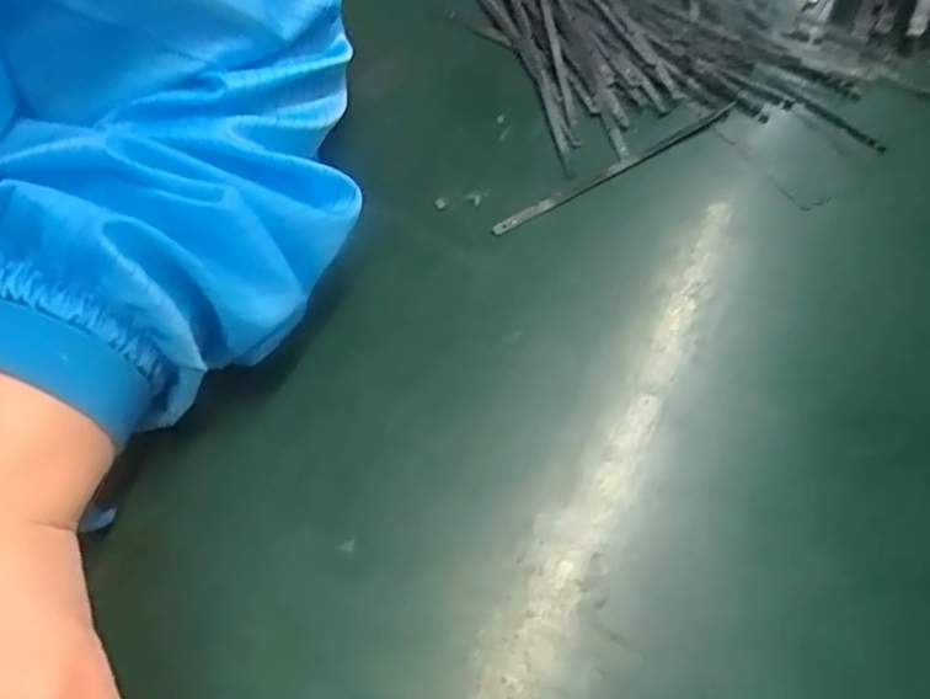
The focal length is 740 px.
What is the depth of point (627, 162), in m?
0.31
